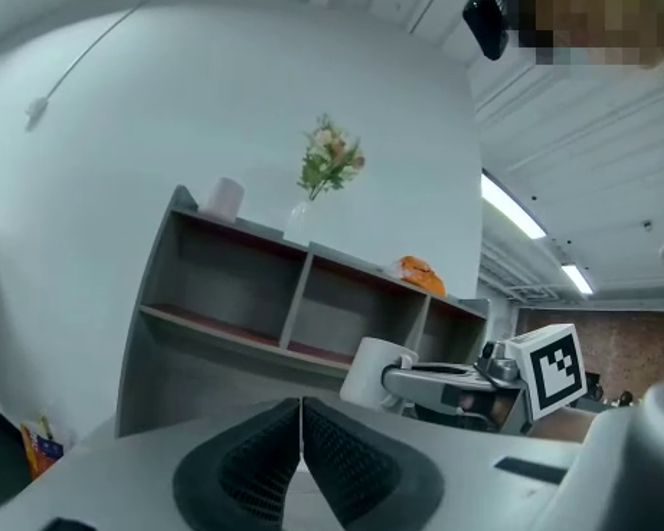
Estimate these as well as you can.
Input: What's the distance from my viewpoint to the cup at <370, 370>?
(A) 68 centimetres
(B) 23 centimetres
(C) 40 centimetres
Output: B
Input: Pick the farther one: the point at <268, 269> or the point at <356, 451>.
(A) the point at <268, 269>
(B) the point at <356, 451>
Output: A
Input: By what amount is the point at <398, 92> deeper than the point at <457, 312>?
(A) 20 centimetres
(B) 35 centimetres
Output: A
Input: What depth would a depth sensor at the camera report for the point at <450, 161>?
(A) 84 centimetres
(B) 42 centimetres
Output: A
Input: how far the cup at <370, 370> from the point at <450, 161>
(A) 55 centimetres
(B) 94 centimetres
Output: B
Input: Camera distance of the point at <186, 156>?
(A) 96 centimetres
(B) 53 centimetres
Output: B
